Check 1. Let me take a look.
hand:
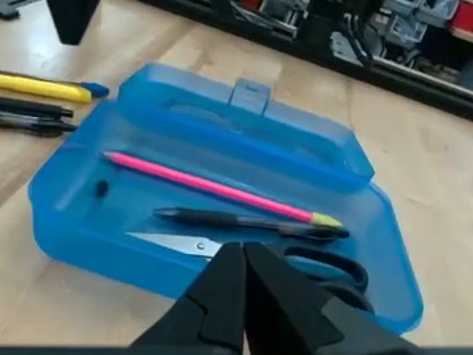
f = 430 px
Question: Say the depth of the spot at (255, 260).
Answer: approx. 0.09 meters

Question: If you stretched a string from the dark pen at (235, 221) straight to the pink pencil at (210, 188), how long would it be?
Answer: approx. 0.04 meters

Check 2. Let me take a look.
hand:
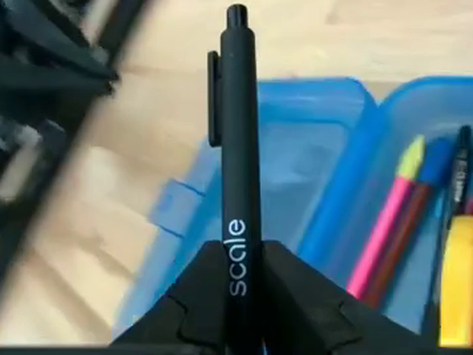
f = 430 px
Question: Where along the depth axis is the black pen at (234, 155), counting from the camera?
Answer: approx. 0.10 meters

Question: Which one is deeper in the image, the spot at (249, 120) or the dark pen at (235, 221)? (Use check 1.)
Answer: the spot at (249, 120)

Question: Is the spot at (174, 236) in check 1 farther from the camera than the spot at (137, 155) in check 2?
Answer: nope

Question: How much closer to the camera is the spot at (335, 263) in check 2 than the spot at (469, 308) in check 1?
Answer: 0.06 meters

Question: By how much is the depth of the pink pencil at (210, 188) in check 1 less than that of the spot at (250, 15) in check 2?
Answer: 0.12 meters

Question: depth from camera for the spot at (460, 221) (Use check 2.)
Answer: approx. 0.19 meters

